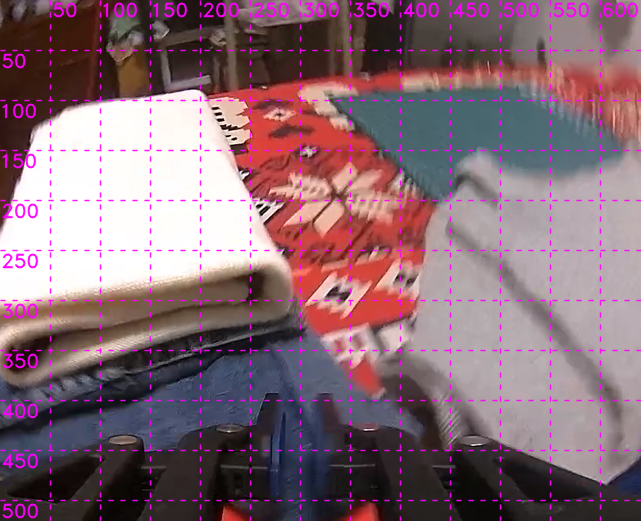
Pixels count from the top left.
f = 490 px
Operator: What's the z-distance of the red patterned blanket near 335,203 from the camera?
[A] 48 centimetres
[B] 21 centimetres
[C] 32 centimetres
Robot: C
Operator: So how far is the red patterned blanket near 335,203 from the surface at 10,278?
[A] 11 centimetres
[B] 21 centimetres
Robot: B
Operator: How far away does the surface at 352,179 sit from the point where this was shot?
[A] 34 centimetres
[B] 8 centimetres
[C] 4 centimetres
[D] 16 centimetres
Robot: A
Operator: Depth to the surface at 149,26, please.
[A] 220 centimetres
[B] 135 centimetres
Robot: B
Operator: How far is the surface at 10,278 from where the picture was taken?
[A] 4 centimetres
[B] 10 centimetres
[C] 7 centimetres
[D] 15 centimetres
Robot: D
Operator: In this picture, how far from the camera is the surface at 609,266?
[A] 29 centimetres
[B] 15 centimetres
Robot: A
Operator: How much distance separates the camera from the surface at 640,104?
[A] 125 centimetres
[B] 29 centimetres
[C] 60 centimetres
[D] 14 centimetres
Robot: C
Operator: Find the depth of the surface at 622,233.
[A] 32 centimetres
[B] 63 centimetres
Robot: A
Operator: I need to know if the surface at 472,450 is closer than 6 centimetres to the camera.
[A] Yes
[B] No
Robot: B
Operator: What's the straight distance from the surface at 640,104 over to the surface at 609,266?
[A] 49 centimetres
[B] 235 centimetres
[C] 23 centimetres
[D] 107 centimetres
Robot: A
